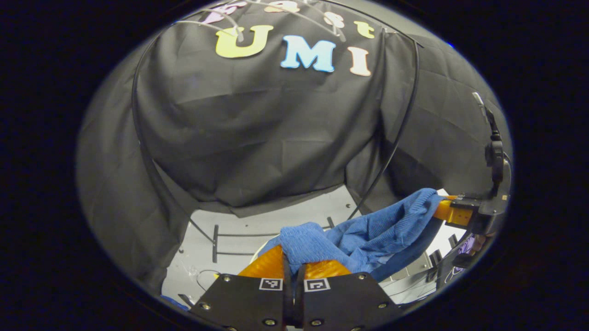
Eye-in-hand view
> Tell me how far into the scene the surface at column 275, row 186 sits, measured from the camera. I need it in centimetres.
48.3
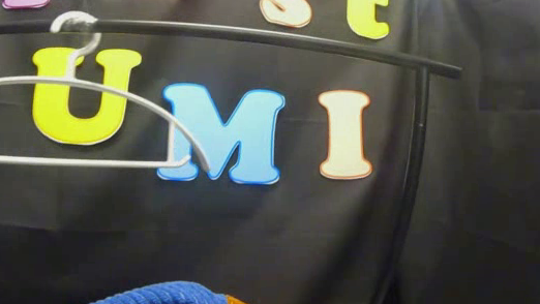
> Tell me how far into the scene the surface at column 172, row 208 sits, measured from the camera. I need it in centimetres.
89.1
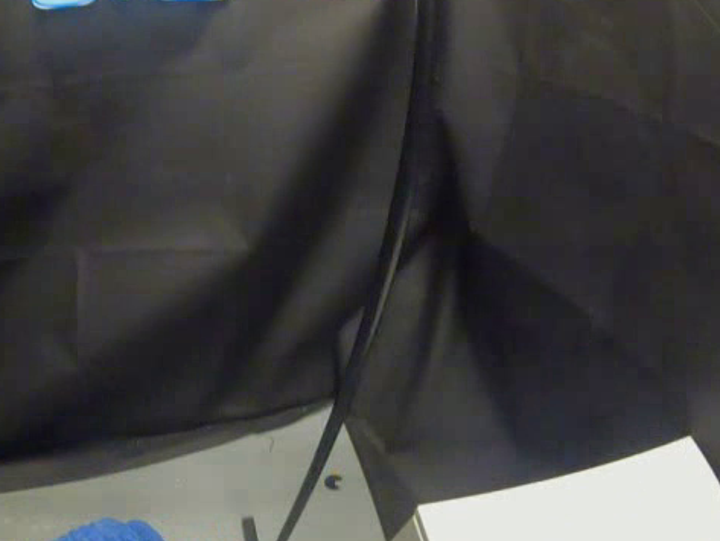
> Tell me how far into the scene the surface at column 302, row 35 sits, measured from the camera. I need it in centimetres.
85.3
